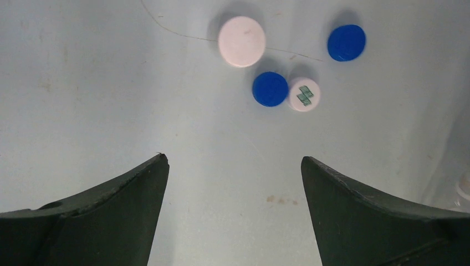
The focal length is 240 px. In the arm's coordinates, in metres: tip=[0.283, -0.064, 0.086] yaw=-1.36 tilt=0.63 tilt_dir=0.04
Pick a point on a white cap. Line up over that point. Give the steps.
White cap: pixel (242, 37)
Spot straight below the gripper: (223, 131)
Offset right in the image ≈ 0.014 m
Offset up in the image ≈ 0.081 m
Image right, in the arm's axes = (cos(yaw), sin(yaw)) = (cos(-1.36), sin(-1.36)) = (0.209, -0.978)
Image up, in the arm's axes = (-sin(yaw), cos(yaw)) = (0.978, 0.209)
Move = offset right * image right + offset up * image up = 0.014 * (0.209, -0.978) + 0.081 * (0.978, 0.209) = (0.082, 0.003) m
Target = tip + move = (0.283, -0.064) + (0.082, 0.003) = (0.365, -0.061) m
Length of the move = sqrt(0.082^2 + 0.003^2) = 0.082 m
Lined up before moving (within 0.02 m)? 0.082 >= 0.02, so no
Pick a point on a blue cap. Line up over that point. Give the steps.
Blue cap: pixel (346, 40)
Spot straight below the gripper: (223, 131)
Offset right in the image ≈ 0.104 m
Offset up in the image ≈ 0.081 m
Image right, in the arm's axes = (cos(yaw), sin(yaw)) = (cos(-1.36), sin(-1.36)) = (0.209, -0.978)
Image up, in the arm's axes = (-sin(yaw), cos(yaw)) = (0.978, 0.209)
Move = offset right * image right + offset up * image up = 0.104 * (0.209, -0.978) + 0.081 * (0.978, 0.209) = (0.101, -0.085) m
Target = tip + move = (0.283, -0.064) + (0.101, -0.085) = (0.384, -0.149) m
Length of the move = sqrt(0.101^2 + (-0.085)^2) = 0.132 m
Lined up before moving (within 0.02 m)? 0.132 >= 0.02, so no
